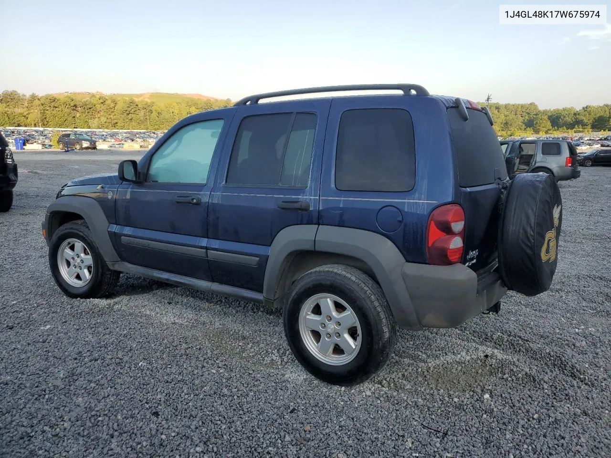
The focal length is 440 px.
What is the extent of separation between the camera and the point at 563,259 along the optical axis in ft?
19.8

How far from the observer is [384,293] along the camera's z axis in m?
2.75

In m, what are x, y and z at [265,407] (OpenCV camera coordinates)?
(-0.24, 1.08, 2.68)

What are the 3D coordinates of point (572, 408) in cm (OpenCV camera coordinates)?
(160, 108, 265)

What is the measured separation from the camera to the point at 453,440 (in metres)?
2.38

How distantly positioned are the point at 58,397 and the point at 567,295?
4.66m

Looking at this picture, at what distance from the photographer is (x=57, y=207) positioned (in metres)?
4.40

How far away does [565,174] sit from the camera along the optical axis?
14609 mm

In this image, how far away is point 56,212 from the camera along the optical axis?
4.49 metres

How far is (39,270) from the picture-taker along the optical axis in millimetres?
5465

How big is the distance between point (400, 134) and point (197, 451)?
215cm

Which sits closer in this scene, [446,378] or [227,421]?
[227,421]

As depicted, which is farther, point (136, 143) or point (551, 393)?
point (136, 143)

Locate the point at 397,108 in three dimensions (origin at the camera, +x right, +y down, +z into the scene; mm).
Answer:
(589, -769, 2818)

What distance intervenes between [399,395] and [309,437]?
2.30 ft

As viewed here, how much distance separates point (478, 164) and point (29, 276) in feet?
16.5

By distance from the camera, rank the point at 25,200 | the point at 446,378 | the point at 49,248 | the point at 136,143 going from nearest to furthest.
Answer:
the point at 446,378
the point at 49,248
the point at 25,200
the point at 136,143

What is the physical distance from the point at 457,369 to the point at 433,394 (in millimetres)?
399

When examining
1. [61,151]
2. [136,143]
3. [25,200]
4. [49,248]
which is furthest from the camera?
[136,143]

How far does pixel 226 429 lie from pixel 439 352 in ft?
5.70

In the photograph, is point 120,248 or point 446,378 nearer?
point 446,378

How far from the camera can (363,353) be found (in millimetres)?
2760

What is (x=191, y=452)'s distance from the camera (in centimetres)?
229
